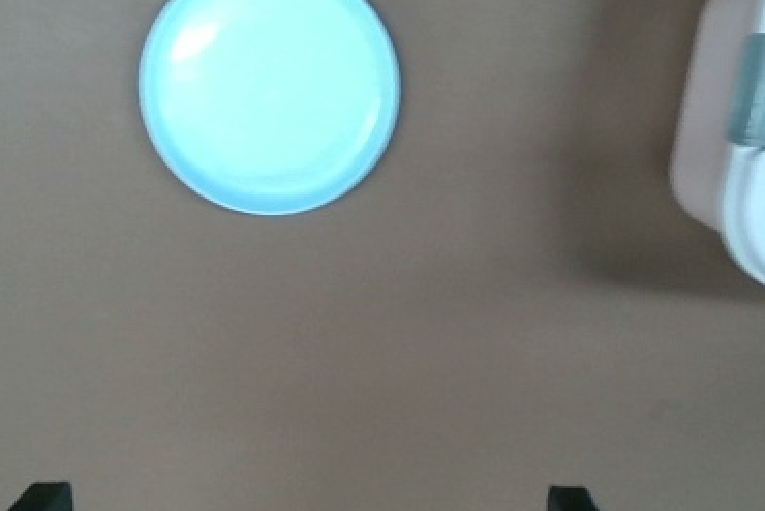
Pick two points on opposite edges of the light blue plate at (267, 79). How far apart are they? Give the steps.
Real span ~ 18.9 cm
Edge pixels: (139, 85), (398, 85)
Apparent span = 398 - 139 = 259 px
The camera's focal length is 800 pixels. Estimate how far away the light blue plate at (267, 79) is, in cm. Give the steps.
Distance from the camera = focal length * real span / apparent span = 800 * 18.9 / 259 = 58.4 cm
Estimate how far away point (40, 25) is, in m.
0.585
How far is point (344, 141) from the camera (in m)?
0.606
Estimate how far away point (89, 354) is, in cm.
63.4
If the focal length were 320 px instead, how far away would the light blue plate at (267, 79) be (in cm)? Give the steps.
Distance from the camera = focal length * real span / apparent span = 320 * 18.9 / 259 = 23.4 cm
